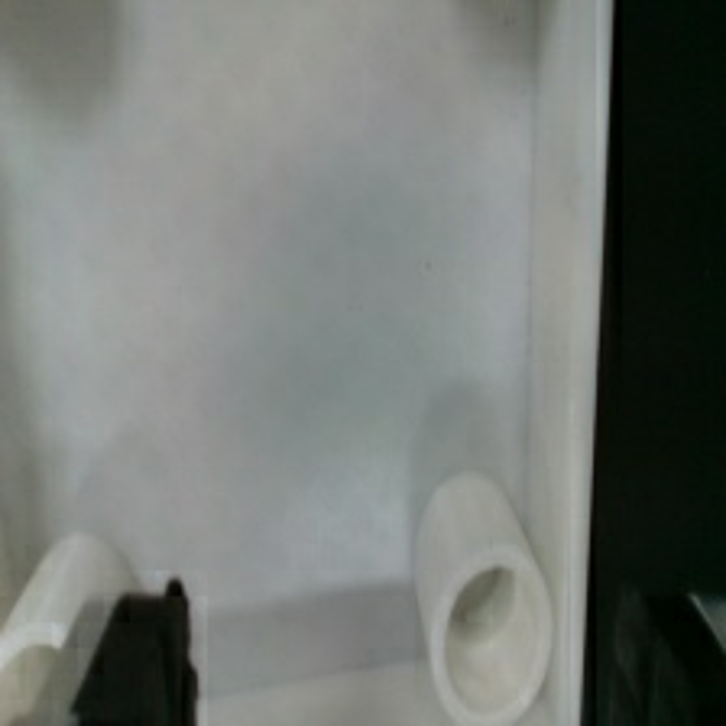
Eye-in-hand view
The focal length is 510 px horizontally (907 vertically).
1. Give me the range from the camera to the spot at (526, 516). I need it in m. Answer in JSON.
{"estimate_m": 0.152}
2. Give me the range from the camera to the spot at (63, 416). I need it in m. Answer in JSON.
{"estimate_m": 0.137}
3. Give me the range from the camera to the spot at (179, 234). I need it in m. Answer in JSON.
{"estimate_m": 0.133}
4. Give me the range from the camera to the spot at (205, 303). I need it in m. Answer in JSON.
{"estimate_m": 0.136}
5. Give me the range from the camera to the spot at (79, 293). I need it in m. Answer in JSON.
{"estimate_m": 0.133}
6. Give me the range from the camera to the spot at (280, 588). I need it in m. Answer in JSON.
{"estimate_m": 0.152}
